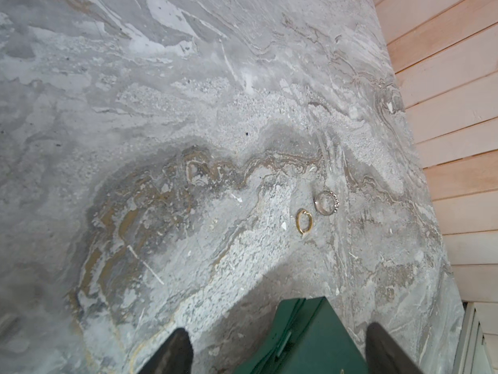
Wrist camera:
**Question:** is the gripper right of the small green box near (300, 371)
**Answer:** no

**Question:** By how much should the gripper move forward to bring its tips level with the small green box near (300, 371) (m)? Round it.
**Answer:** 0.03 m

